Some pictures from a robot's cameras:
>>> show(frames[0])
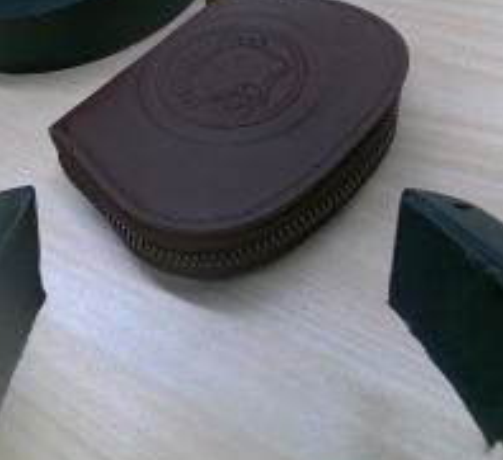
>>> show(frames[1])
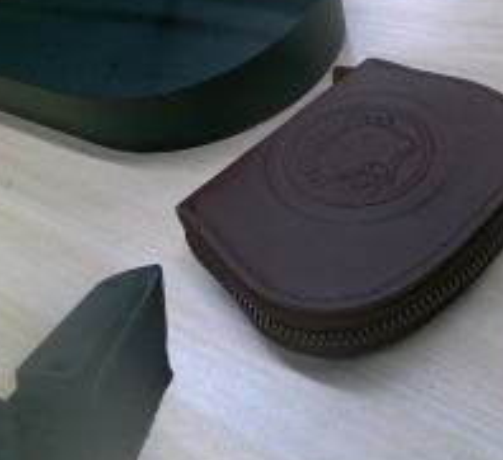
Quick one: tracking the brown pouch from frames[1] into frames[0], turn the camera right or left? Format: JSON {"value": "left"}
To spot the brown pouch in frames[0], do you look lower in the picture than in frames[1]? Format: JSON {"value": "no"}
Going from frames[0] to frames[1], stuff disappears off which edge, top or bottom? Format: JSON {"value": "bottom"}
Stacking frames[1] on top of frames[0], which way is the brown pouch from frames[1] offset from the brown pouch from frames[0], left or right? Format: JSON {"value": "right"}
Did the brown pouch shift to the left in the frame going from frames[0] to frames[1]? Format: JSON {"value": "no"}
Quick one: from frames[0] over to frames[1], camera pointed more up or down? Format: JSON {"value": "up"}
